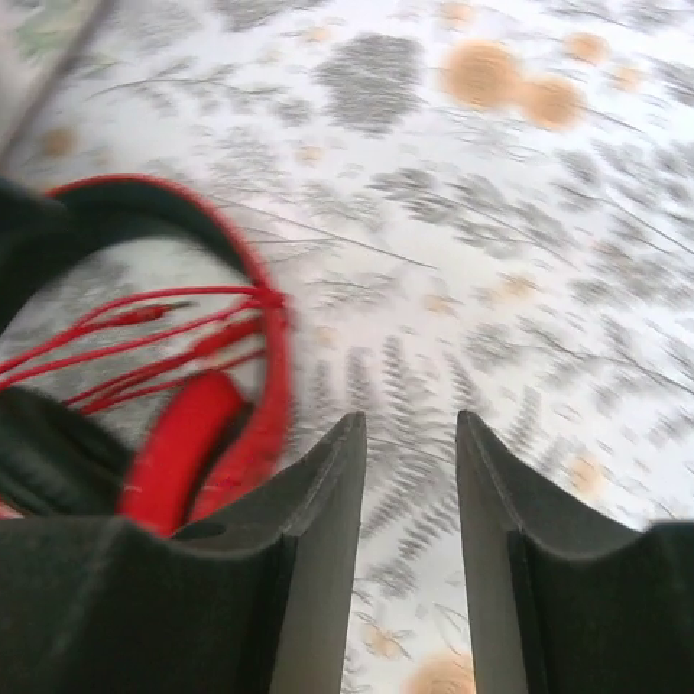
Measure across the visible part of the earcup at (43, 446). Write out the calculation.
Actual span ≈ 4.4 cm
Endpoints: (11, 505), (65, 408)
Apparent span = √((65 − 11)² + (505 − 408)²) = 111 px
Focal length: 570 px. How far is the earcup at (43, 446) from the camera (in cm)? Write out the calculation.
Distance = focal length × actual span ÷ apparent span = 570 × 4.4 ÷ 111 = 22.6 cm
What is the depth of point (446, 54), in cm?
30.9
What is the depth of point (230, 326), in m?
0.285
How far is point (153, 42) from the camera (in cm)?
32.4
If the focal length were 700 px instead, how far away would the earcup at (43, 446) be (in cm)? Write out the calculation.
Distance = focal length × actual span ÷ apparent span = 700 × 4.4 ÷ 111 = 27.7 cm
